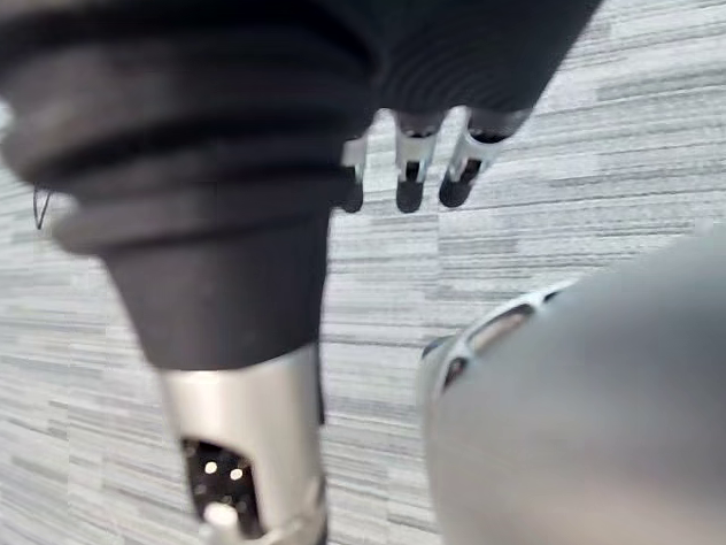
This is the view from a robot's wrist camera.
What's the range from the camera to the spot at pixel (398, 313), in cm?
58.2 cm.

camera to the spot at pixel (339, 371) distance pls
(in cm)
61.4 cm.

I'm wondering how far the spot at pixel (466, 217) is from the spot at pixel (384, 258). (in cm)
14.9 cm.

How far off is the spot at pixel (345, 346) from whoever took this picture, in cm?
61.4 cm.

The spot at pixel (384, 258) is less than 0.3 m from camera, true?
No.

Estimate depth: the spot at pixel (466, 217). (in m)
0.554 m.

